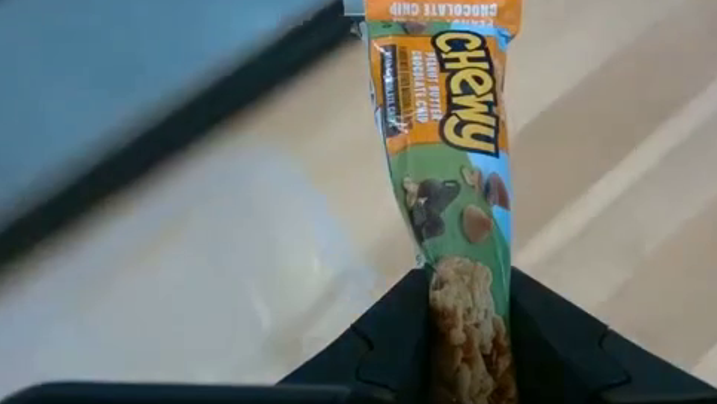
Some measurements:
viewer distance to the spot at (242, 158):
26.1 centimetres
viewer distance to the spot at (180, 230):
24.9 centimetres
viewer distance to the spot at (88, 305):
24.0 centimetres
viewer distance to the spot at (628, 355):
6.2 centimetres
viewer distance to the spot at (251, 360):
22.6 centimetres
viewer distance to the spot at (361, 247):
24.2 centimetres
